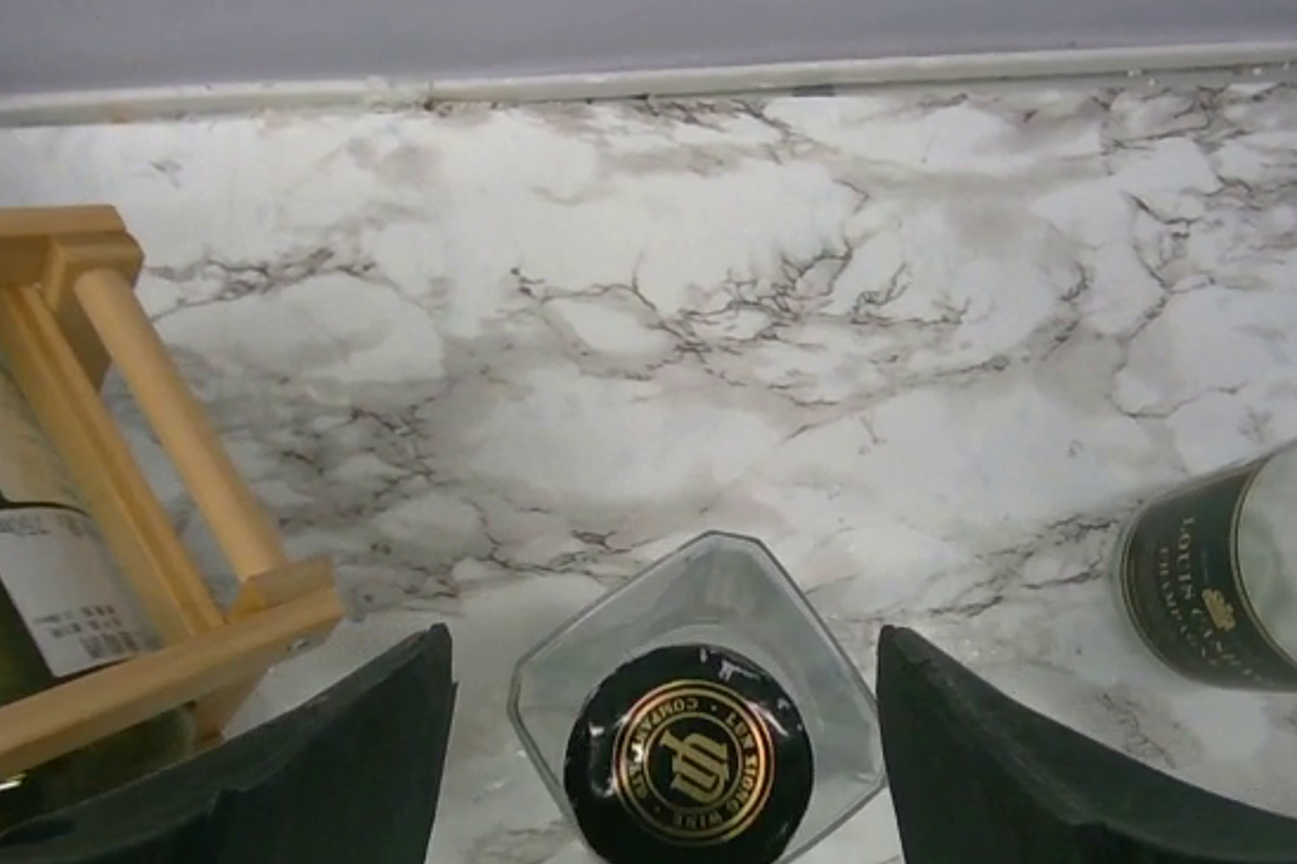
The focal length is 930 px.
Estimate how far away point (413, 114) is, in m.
0.42
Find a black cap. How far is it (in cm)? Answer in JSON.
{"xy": [687, 753], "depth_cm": 10.3}
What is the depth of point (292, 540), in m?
0.39
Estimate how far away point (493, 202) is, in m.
0.41
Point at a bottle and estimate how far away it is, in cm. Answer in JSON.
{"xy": [1288, 571], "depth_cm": 26.2}
